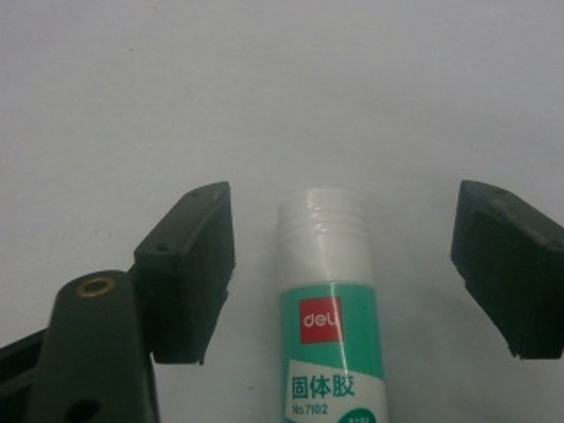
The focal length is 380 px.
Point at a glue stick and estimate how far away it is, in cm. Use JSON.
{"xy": [332, 365], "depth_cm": 8.2}
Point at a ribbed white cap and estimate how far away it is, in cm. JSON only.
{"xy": [323, 233], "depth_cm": 9.6}
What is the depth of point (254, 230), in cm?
12.4
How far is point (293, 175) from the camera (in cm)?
13.2
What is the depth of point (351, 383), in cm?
8.2
